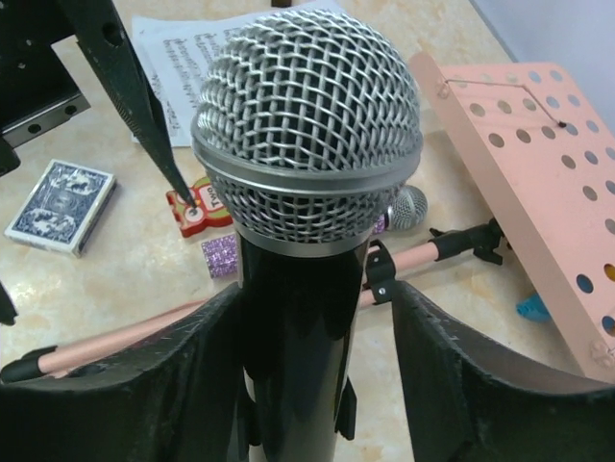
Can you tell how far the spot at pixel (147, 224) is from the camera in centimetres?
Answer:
43.6 cm
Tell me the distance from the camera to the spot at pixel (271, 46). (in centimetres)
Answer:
8.4 cm
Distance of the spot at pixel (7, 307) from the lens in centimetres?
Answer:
18.5 cm
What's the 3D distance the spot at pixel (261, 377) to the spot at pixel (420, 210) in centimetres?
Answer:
33.7 cm
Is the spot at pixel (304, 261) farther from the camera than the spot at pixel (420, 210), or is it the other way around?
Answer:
the spot at pixel (420, 210)
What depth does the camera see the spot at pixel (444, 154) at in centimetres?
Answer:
52.6 cm
